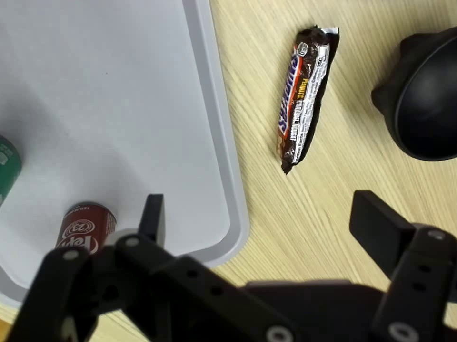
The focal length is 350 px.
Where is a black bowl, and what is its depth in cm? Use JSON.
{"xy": [446, 90], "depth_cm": 33.2}
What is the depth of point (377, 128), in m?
0.37
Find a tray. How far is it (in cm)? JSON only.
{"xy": [132, 109], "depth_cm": 32.1}
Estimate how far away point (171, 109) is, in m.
0.33
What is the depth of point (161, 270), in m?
0.09
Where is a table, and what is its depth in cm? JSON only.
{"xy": [289, 209], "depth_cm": 41.3}
